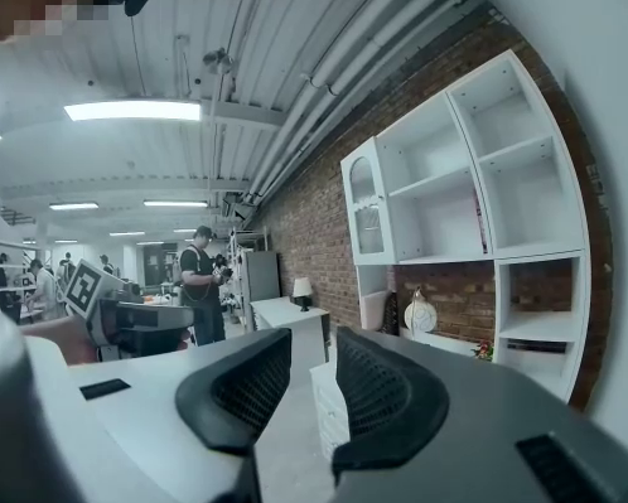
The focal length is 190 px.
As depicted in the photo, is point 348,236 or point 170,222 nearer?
point 348,236

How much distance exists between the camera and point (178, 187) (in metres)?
2.90

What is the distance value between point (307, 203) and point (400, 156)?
1.43m

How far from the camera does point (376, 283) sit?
114.5cm

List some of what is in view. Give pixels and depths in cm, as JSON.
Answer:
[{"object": "lamp", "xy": [303, 289], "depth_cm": 210.2}]

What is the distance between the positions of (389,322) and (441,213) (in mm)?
683

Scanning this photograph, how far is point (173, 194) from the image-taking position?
10.175 ft

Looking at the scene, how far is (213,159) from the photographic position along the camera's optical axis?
2554mm

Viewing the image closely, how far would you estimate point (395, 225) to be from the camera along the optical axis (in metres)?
0.85

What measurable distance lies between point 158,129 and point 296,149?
1.74 m

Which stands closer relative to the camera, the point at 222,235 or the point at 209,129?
the point at 209,129

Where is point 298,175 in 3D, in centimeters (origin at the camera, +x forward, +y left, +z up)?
(242.8, 21.5, 101.6)

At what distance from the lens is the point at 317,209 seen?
6.766 feet

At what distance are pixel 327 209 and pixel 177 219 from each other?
3644 mm

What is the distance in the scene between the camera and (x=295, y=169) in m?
2.48

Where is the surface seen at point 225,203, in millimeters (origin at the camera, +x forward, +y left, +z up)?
(3926, 1986, 1044)

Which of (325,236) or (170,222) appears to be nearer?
(325,236)

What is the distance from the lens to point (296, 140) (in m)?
1.77
